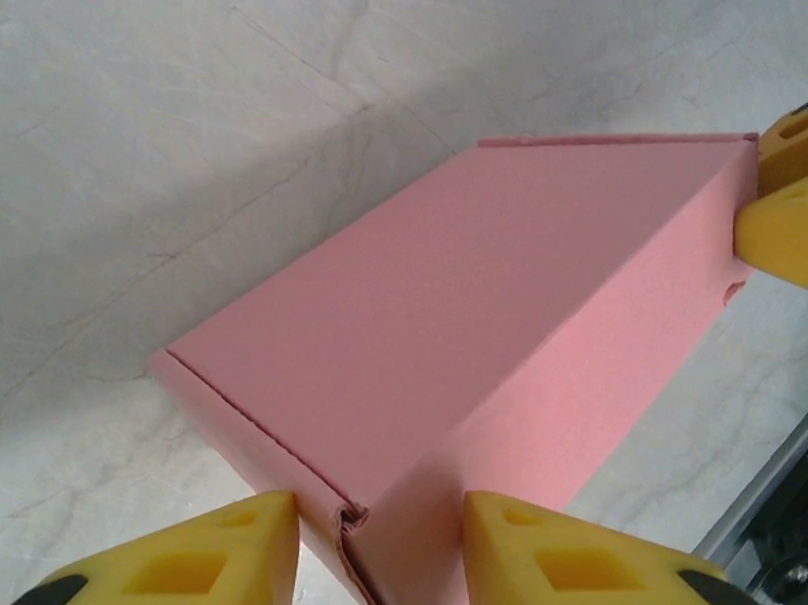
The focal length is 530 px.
end effector approach offset of the paper box at (484, 333) (millimetres):
29
the paper box at (484, 333) lateral position vs fingertips (millimetres):
right by 22
